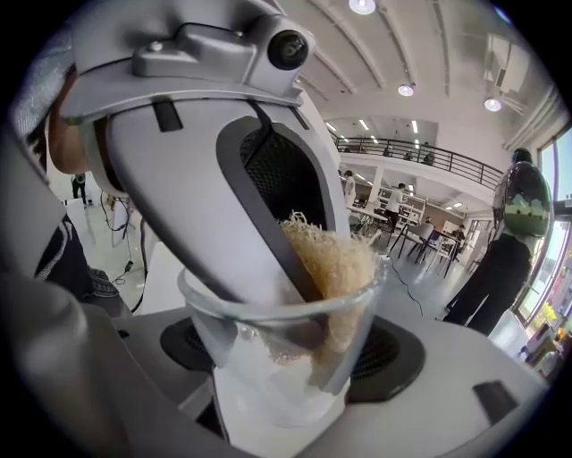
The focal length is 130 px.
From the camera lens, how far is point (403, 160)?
12.551 feet

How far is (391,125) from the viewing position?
4454 mm

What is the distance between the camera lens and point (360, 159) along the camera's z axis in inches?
202.32

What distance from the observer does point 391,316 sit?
85.3cm

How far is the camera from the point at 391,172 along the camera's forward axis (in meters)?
4.53

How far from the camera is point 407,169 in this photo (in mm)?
3811

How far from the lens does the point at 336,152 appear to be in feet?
12.58

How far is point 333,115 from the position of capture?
5.58 m
